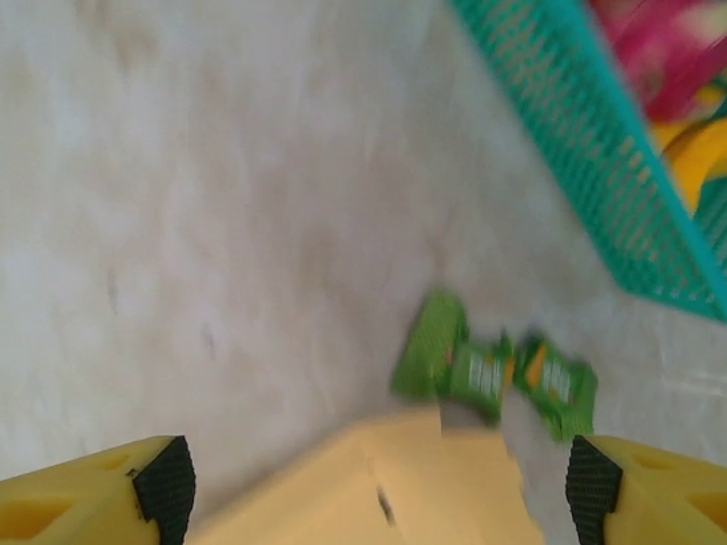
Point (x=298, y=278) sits twelve inches from the camera.
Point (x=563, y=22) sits eleven inches from the camera.
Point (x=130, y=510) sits three inches from the camera.
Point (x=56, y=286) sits ten inches from the camera.
